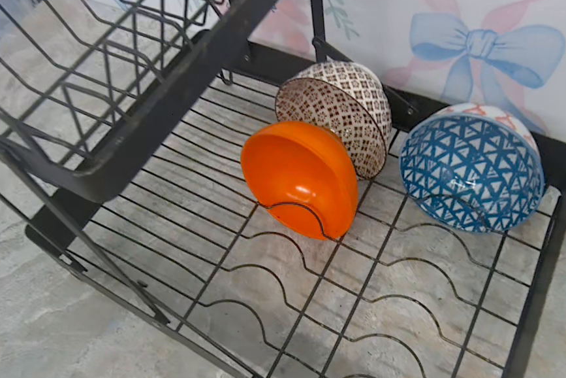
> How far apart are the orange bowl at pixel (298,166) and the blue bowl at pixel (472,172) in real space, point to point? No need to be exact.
approx. 15 cm
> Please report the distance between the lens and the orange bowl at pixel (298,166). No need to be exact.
approx. 40 cm
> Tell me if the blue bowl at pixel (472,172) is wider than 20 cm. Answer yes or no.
no
